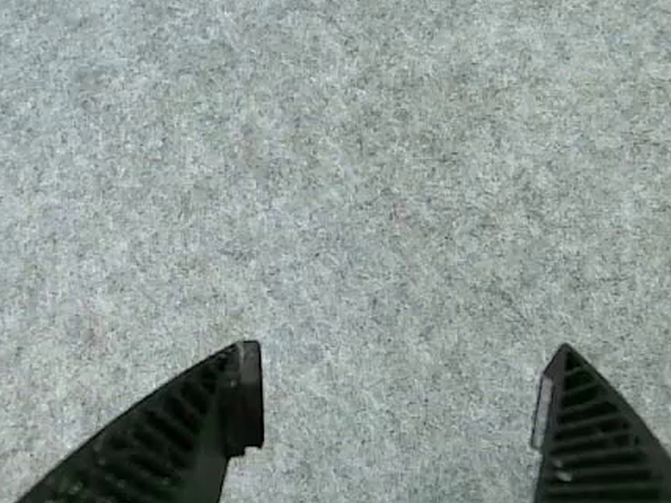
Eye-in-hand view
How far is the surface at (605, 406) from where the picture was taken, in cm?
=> Roughly 11.5 cm.
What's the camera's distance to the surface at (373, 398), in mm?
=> Depth: 207 mm.
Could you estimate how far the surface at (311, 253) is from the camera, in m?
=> The camera is 0.224 m from the surface at (311, 253).
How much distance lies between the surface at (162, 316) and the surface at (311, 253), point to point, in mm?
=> Roughly 53 mm in a straight line.
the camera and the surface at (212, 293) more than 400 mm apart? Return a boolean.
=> false
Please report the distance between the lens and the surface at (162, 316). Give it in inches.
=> Close to 9.0 in.
